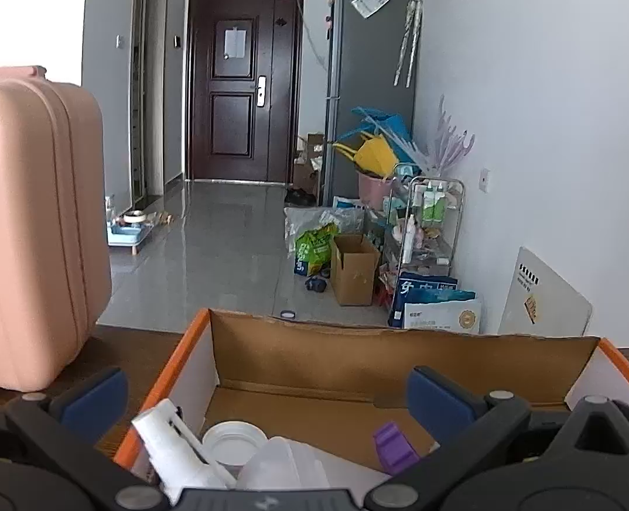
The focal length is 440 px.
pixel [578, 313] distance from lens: 96.4 centimetres.
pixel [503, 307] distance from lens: 139.7 centimetres.
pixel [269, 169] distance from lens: 453.6 centimetres.
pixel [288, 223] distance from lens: 267.7 centimetres.
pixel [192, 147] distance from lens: 442.8 centimetres.
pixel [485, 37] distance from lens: 155.8 centimetres.
